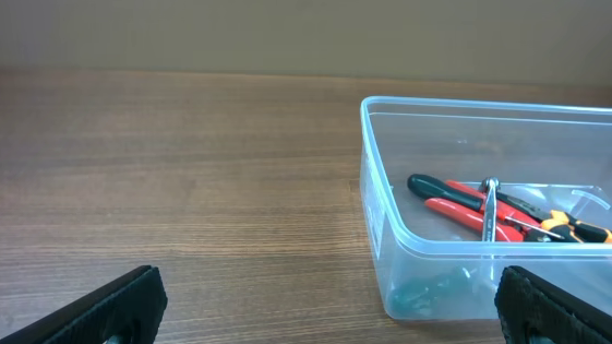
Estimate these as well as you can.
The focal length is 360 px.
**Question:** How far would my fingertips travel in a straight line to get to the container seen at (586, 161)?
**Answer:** 41.1 cm

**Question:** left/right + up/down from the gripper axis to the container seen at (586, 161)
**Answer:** right: 28.2 cm, then down: 10.3 cm

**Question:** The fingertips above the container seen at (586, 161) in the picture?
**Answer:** no

